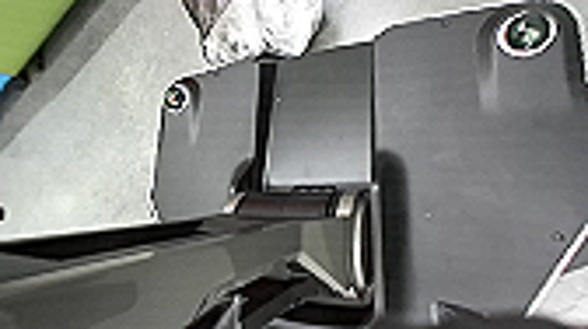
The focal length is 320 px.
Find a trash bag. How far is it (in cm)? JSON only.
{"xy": [246, 26], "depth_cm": 66.7}
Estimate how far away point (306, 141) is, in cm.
51.4
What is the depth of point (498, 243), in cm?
34.6
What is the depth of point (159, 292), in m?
0.16
